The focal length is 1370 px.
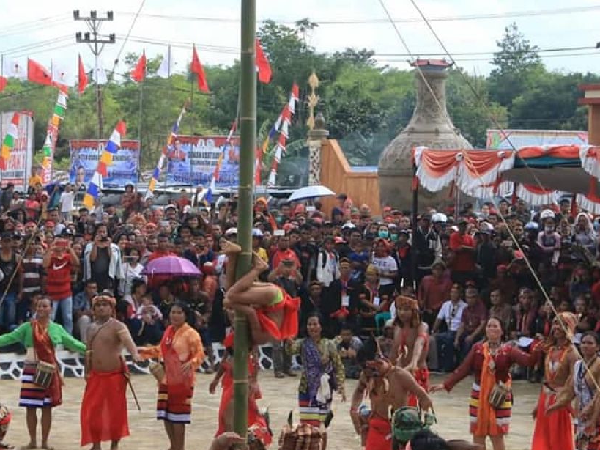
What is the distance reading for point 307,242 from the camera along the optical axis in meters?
21.1

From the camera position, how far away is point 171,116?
68.2 metres

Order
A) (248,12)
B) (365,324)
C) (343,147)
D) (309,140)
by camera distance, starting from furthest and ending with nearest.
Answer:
1. (343,147)
2. (309,140)
3. (365,324)
4. (248,12)

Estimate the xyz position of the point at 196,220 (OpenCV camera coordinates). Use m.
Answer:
(-1.72, -0.07, 22.73)

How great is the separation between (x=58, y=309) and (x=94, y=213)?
27.7 ft

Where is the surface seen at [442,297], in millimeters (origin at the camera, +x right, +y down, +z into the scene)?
(2118, 1077, 20494)

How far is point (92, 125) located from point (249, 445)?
6858 cm

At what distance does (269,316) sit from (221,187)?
29.4m

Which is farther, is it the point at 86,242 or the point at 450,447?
the point at 86,242

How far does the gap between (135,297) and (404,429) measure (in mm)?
12483

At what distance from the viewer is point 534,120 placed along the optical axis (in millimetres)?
73813

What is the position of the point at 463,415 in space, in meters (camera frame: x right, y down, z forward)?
(2.04, 2.38, 17.17)

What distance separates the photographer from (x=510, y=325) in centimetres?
1948

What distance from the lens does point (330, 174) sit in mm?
36066

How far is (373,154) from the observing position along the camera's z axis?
5664 centimetres

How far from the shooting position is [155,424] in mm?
16244

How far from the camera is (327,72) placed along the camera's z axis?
58848 millimetres

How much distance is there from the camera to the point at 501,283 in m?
19.8

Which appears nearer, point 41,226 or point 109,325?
point 109,325

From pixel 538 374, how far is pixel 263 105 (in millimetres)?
39954

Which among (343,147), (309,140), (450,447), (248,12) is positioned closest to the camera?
(450,447)

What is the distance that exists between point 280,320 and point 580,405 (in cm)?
470

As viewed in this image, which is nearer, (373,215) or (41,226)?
(41,226)
